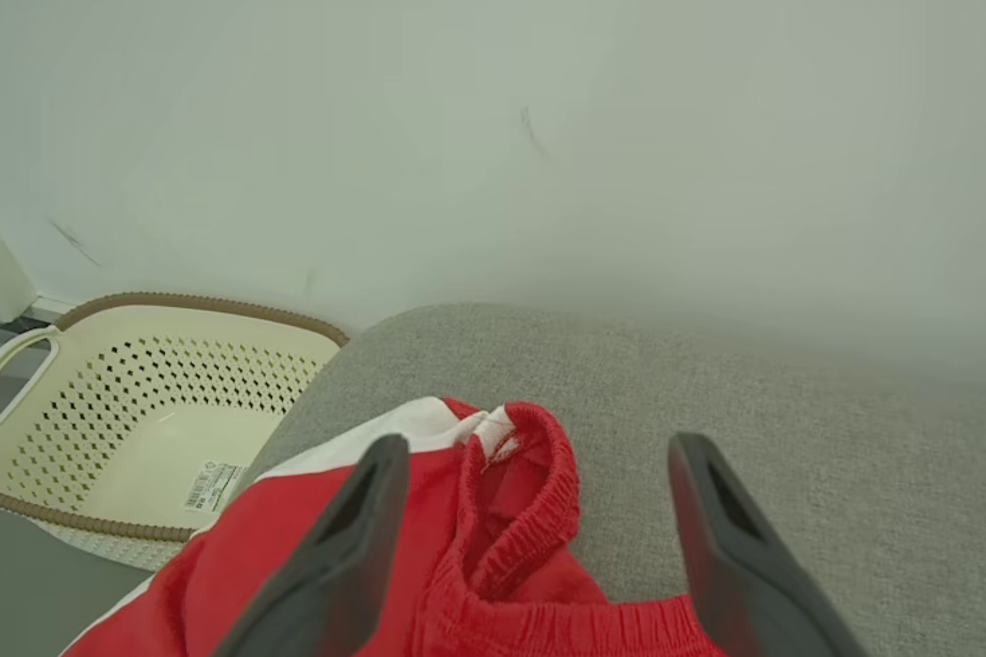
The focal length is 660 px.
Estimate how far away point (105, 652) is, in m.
0.219
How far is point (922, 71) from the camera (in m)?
0.315
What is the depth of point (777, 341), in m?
0.450
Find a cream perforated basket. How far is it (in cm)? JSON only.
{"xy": [116, 451], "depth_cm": 62.8}
